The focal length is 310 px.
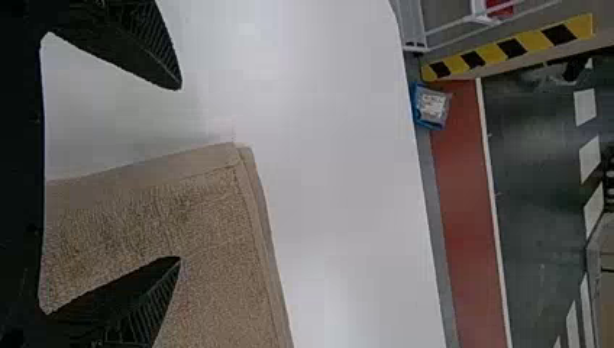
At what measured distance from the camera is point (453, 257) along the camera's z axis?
213.0 cm

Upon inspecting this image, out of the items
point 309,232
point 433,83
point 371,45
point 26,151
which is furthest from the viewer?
point 433,83

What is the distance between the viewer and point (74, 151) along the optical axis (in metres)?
0.176

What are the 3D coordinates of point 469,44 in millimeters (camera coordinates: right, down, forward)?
(882, -697, 1687)

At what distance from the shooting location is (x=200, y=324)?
214 mm

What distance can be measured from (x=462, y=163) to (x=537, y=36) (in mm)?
983

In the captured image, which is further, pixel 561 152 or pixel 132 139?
pixel 561 152

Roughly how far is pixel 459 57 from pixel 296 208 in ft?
6.014

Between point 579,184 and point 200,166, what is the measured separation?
20.862 feet

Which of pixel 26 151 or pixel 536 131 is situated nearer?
pixel 26 151

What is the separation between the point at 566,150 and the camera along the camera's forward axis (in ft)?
14.453

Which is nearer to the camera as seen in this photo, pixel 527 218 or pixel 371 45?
pixel 371 45

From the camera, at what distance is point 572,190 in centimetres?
454.9

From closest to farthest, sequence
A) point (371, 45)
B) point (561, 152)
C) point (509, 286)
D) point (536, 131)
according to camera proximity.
point (371, 45) → point (509, 286) → point (536, 131) → point (561, 152)

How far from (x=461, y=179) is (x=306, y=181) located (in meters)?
2.261

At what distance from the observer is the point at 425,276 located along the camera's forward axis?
0.402m

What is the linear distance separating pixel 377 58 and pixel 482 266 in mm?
2598

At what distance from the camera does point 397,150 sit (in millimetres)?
374

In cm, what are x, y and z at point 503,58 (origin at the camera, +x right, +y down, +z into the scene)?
(102.1, -59.3, 161.7)

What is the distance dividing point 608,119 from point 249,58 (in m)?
9.752

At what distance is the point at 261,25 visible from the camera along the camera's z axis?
25.8 cm

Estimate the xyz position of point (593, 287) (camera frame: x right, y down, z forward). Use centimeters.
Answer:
(457.0, 184.0, 497.2)

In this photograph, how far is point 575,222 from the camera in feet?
14.916
